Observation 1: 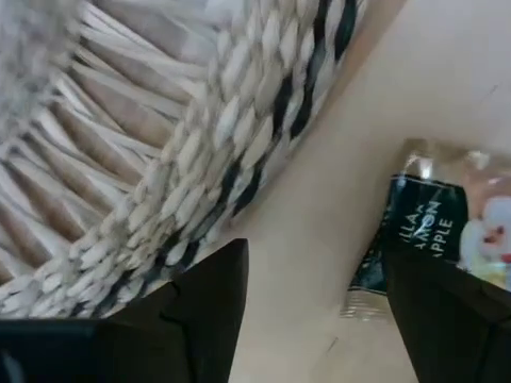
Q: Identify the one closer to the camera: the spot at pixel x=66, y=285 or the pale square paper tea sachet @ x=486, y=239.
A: the pale square paper tea sachet @ x=486, y=239
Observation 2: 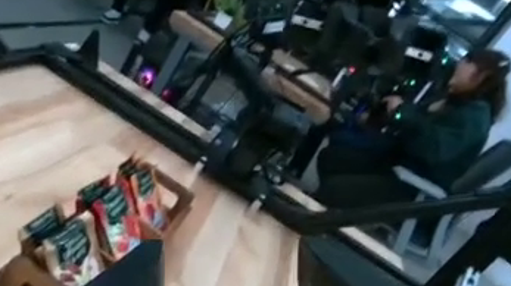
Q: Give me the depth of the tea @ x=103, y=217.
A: 380 millimeters
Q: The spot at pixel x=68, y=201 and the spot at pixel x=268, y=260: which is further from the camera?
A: the spot at pixel x=268, y=260
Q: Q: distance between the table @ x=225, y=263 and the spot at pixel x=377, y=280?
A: 494 millimeters
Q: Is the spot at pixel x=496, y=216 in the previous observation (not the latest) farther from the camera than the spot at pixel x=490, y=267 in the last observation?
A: no
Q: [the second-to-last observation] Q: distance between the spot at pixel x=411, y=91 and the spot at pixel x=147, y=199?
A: 87 millimeters
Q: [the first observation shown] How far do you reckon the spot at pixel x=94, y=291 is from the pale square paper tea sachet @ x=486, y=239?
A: 136 millimeters
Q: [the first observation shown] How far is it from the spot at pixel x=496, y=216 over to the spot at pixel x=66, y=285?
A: 149 millimeters
